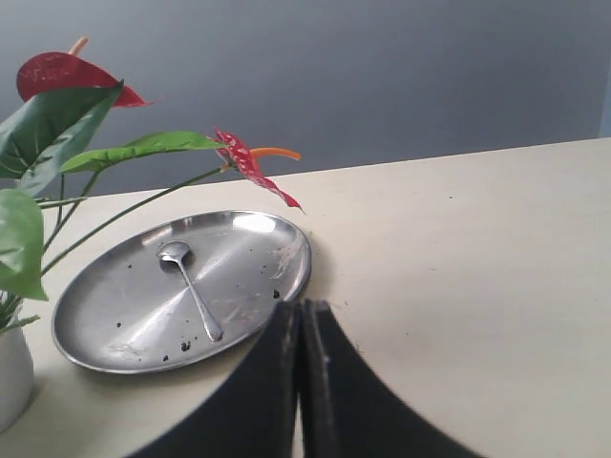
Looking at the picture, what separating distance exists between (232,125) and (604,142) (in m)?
0.625

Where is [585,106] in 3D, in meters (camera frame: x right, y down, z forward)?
(0.500, -0.183, 0.844)

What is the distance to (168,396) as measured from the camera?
36.2 centimetres

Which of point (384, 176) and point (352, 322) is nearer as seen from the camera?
point (352, 322)

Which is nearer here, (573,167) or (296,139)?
(573,167)

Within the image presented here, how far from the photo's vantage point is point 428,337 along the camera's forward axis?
1.214 ft

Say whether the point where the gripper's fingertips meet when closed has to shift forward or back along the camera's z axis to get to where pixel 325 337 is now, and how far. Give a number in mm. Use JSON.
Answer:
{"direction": "back", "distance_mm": 25}

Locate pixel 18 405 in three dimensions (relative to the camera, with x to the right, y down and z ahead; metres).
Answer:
(-0.218, 0.150, 0.362)

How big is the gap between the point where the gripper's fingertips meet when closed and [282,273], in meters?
0.345

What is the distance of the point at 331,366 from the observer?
84 millimetres

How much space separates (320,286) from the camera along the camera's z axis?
0.446m

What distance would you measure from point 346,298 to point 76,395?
23.4cm

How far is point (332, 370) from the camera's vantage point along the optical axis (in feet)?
0.272

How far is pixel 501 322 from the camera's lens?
1.213ft

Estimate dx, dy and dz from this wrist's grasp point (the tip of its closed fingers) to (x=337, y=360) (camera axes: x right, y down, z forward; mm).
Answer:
(7, -4, -33)

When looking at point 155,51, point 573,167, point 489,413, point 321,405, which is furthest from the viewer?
point 155,51

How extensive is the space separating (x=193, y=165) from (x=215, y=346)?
622 millimetres

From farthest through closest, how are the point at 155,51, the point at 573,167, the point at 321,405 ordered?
the point at 155,51 > the point at 573,167 > the point at 321,405

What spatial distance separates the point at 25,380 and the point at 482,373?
0.340m

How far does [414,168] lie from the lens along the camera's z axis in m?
0.627

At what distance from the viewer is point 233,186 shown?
68.3cm

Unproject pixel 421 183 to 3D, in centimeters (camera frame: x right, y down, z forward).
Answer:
(14.7, -3.2, 58.8)

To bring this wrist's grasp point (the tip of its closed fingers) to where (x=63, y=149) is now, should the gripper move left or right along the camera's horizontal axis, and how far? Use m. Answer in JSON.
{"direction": "left", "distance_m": 0.161}

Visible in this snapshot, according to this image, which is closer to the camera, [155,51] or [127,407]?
[127,407]

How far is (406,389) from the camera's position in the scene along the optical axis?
331 mm

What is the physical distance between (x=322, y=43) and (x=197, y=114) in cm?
28.1

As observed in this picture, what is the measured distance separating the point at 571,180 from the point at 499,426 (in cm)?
34.3
